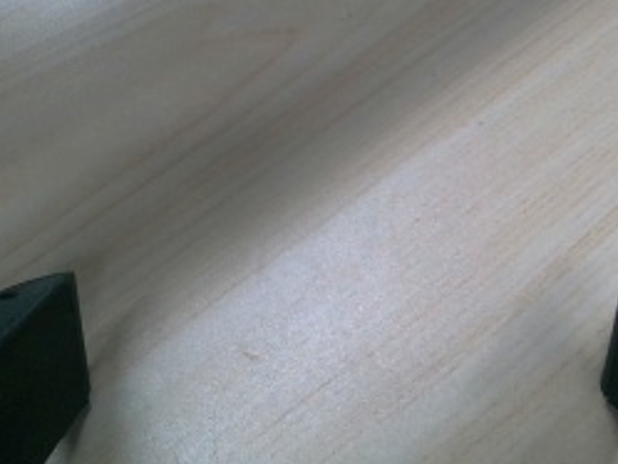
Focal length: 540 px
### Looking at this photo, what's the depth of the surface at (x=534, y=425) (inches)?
The distance between the lens and the surface at (x=534, y=425) is 4.5 in.

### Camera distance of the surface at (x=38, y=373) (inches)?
Looking through the camera, the surface at (x=38, y=373) is about 2.9 in away.

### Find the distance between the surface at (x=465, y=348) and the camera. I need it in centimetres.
The range from the camera to the surface at (x=465, y=348) is 12.0 cm.

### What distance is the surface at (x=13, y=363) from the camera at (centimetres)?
The surface at (x=13, y=363) has a depth from the camera of 6.8 cm.

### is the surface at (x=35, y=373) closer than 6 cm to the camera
no

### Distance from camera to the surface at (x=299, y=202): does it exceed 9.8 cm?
yes

